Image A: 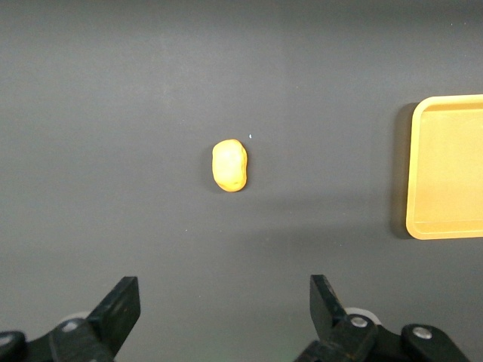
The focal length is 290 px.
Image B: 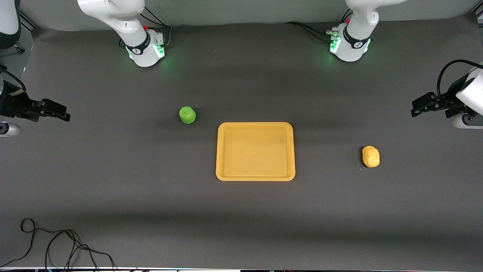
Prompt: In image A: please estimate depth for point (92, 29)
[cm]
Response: 50.4 cm

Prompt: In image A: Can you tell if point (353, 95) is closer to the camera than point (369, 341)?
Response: no

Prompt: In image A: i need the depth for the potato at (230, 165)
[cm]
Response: 50.0 cm

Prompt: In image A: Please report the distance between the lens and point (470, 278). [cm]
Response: 59.3 cm

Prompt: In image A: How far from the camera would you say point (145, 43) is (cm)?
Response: 50.9 cm

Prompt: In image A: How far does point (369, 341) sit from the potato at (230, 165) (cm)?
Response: 41.8 cm

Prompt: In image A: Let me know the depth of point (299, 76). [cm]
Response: 52.1 cm

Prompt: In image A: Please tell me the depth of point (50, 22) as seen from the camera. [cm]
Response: 50.1 cm

